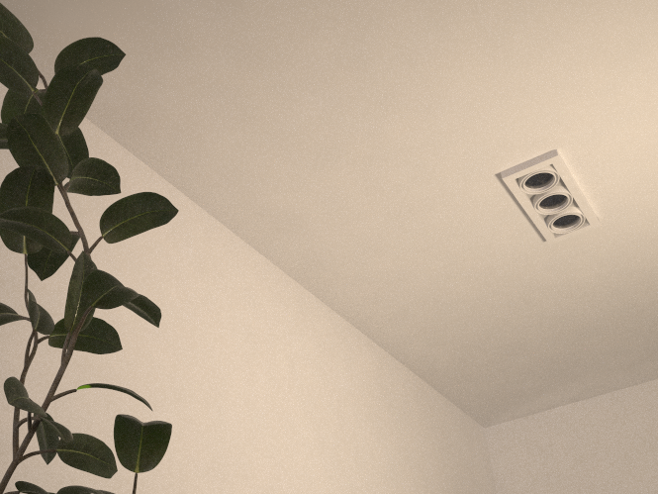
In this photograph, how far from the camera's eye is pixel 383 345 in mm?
5196

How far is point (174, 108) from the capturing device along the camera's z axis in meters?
3.43

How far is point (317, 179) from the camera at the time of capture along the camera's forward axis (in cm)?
387

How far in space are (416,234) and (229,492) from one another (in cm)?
161

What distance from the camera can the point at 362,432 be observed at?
4.57 metres

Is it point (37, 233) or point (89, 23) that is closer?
point (37, 233)

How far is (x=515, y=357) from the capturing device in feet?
18.0

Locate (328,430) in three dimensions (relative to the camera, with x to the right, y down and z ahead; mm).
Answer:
(-4, 896, 4238)

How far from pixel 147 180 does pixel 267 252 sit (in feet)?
2.79

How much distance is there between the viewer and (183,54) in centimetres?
322

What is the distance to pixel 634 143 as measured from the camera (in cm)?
388

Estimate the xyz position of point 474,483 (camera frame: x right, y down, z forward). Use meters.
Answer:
(0.97, 1.58, 5.80)

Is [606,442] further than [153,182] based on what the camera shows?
Yes

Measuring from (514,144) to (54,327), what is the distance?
2.37m

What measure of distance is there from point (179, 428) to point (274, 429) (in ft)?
2.26

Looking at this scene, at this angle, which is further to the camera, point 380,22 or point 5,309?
point 380,22

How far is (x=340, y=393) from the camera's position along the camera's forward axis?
4514mm

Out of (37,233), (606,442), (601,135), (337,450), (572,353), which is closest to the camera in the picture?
(37,233)

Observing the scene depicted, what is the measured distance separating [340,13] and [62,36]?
0.97 m

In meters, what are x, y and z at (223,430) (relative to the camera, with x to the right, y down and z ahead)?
(-0.42, 0.73, 3.44)

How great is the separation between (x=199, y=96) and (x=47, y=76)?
22.1 inches

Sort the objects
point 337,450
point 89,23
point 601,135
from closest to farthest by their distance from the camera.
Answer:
point 89,23 → point 601,135 → point 337,450

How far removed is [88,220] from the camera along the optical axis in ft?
10.5
